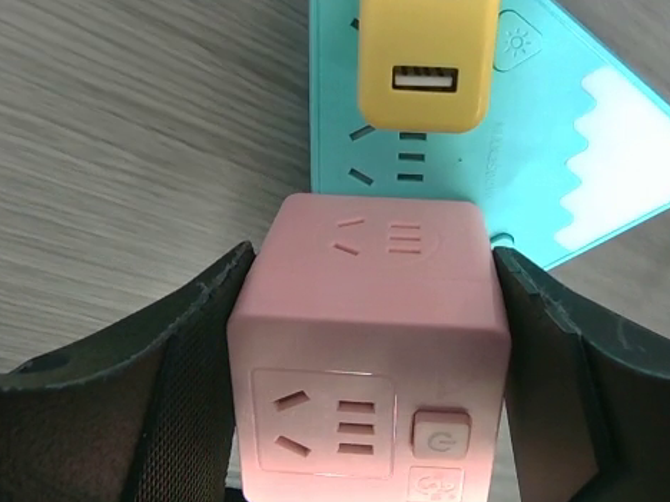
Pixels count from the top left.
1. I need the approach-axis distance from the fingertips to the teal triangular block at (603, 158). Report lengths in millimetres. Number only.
27
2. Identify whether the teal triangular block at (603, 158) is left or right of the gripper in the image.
right
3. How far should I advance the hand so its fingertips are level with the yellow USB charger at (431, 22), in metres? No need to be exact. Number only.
0.03
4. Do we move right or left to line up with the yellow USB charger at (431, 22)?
right
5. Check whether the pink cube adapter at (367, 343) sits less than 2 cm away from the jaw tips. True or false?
False
